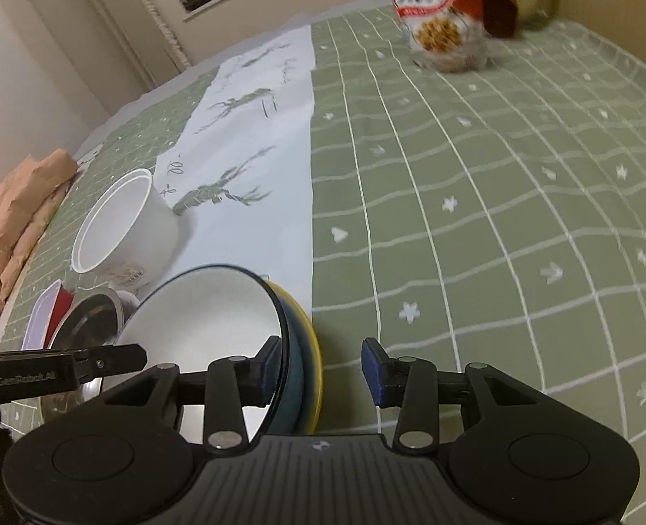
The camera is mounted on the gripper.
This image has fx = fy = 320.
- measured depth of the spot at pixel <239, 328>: 18 centimetres
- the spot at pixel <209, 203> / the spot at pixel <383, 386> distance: 34 centimetres
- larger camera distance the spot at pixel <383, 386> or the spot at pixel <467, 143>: the spot at pixel <467, 143>
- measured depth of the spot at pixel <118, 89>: 163 centimetres
